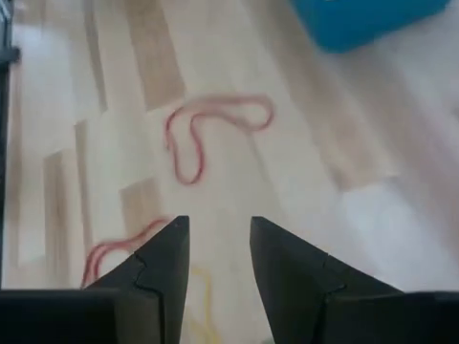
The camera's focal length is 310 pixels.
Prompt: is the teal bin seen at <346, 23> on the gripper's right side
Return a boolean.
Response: true

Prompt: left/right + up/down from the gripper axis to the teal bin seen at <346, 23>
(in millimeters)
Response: right 111, up 82

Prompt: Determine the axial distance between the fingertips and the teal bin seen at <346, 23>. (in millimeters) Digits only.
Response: 176

